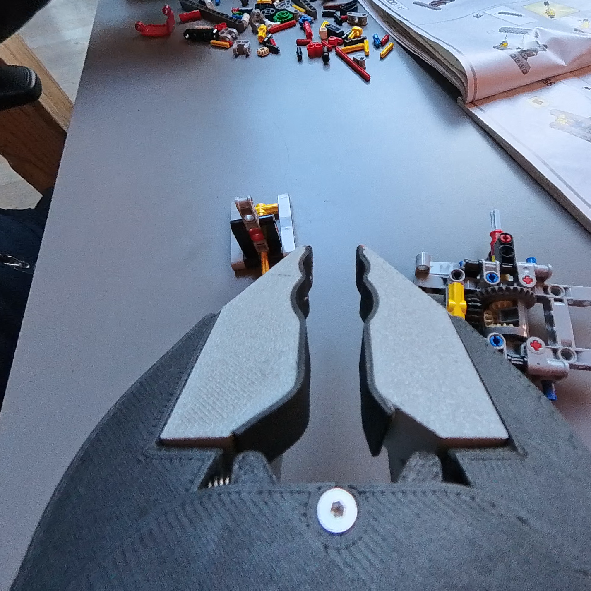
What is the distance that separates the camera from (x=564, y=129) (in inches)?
8.38

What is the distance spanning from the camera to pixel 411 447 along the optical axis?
0.066m

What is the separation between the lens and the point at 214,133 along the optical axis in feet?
0.936

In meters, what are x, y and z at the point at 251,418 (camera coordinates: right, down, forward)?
(-0.008, 0.024, 0.069)

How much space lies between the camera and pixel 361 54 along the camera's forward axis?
12.29 inches

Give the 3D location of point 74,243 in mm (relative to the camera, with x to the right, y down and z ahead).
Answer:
(-148, -36, 249)

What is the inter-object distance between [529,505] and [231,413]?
0.055m

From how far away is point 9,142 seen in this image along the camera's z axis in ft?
3.118

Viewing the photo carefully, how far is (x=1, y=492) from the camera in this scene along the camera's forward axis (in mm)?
176

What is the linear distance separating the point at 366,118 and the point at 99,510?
0.287 metres

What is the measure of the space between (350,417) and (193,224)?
164 millimetres

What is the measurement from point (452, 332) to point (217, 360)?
0.199ft

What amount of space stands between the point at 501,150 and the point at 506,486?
0.247 m

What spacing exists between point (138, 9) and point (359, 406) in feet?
1.797

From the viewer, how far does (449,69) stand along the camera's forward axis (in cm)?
25.3

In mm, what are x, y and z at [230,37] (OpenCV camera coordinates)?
(-65, -273, 352)

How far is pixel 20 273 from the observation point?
29.7 cm

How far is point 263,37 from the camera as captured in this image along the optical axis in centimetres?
34.3
